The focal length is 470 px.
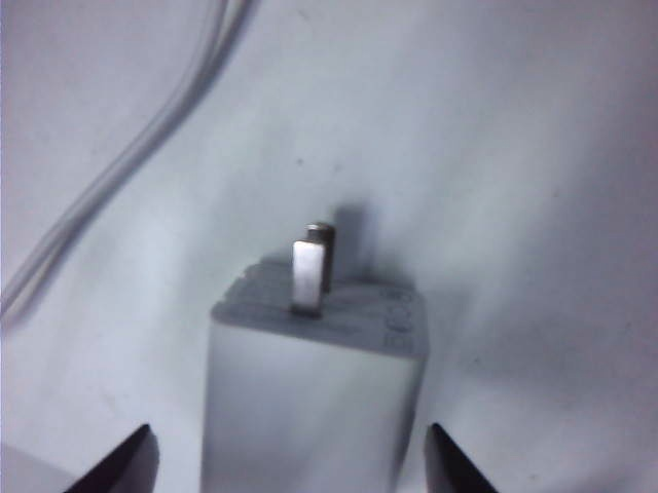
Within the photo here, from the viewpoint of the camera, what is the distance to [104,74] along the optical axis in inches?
4.34

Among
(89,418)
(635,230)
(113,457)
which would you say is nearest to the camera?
(113,457)

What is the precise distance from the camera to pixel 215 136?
0.357 ft

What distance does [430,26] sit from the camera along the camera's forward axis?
0.098 m

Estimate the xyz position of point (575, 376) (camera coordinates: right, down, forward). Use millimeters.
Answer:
(61, 33, 120)

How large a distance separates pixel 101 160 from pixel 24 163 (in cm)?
2.2

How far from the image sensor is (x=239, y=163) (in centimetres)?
11.0

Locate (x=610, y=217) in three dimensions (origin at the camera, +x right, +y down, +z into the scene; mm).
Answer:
(62, -6, 106)

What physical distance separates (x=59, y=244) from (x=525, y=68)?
4.77 inches

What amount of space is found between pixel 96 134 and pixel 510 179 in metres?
0.099

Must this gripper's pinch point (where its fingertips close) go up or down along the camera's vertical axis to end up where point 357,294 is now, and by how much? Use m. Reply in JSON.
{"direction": "up", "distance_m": 0.026}

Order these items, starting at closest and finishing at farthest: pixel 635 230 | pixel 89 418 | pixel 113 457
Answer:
pixel 113 457, pixel 635 230, pixel 89 418

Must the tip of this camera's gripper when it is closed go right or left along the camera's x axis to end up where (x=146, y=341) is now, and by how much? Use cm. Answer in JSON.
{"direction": "left", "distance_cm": 4.3}

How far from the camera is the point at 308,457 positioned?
9.2 centimetres

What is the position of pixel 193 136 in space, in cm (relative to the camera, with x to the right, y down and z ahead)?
(-3.3, -2.6, 11.0)

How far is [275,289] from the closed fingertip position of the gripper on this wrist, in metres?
0.029

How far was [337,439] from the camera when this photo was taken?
89mm

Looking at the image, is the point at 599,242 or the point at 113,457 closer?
the point at 113,457

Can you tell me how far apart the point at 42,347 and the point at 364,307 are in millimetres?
99

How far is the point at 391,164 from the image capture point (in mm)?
107

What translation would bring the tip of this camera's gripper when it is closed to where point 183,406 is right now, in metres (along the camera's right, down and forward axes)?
(-0.035, 0.010, 0.040)

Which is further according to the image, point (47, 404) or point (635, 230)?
point (47, 404)

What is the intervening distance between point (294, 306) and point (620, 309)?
0.259ft

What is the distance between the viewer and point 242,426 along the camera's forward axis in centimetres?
9.2

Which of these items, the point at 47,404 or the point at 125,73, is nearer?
the point at 125,73

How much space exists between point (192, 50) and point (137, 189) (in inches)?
1.42

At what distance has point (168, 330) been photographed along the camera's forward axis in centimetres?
12.7
